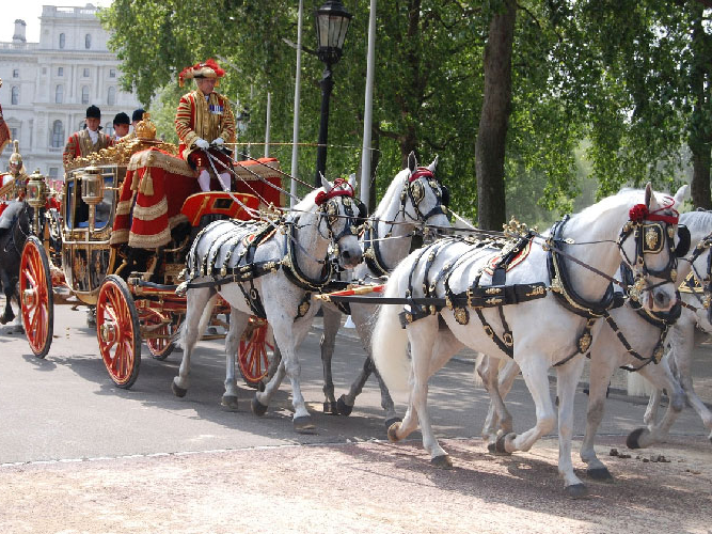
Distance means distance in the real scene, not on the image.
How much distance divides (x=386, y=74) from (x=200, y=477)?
18.4 metres

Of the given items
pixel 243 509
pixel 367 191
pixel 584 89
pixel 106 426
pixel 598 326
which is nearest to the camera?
pixel 243 509

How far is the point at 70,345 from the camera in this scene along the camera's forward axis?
47.6ft

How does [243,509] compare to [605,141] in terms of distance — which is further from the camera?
[605,141]

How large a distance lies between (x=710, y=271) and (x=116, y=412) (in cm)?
548

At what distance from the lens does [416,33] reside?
25.2 m

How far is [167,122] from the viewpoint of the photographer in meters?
62.6

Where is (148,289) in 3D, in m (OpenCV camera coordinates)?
(-2.28, 0.25, 11.17)

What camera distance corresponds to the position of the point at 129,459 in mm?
7597

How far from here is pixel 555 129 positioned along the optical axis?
92.5 feet

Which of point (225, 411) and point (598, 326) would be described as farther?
point (225, 411)

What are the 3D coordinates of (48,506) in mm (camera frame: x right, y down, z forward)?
(-1876, 1462, 6169)

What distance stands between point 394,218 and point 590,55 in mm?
12923

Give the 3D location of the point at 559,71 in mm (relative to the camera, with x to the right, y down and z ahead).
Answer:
(4724, -4540, 23575)

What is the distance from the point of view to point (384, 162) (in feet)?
104

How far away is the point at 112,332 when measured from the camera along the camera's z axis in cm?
1105

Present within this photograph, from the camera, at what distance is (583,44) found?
22014 millimetres

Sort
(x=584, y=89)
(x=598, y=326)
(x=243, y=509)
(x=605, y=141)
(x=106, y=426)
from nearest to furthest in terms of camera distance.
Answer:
1. (x=243, y=509)
2. (x=598, y=326)
3. (x=106, y=426)
4. (x=584, y=89)
5. (x=605, y=141)

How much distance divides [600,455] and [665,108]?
10238 mm

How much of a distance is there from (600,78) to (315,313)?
16.4m

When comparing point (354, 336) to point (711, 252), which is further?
point (354, 336)

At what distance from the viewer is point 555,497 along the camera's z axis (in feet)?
22.9

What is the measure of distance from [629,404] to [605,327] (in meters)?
4.41
